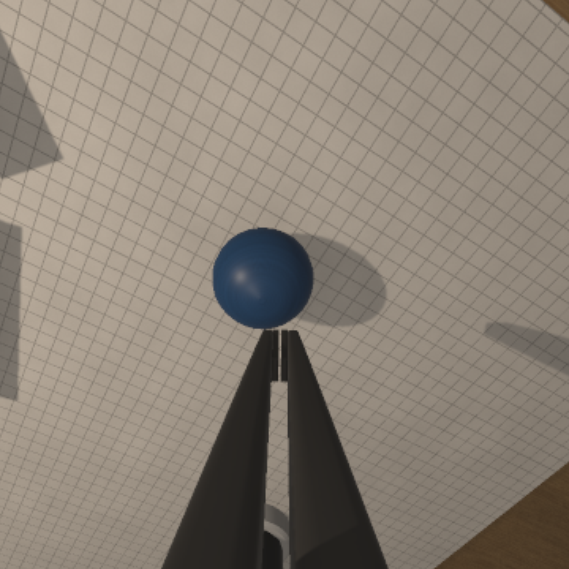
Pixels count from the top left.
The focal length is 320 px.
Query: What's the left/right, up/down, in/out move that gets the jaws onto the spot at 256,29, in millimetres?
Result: 16 to the left, 139 up, 120 forward
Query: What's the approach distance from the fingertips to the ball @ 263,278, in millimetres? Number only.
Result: 61
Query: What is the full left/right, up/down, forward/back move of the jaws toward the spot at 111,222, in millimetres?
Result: 125 to the left, 22 up, 121 forward
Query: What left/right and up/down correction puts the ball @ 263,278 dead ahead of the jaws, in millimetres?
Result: 10 to the left, 1 up
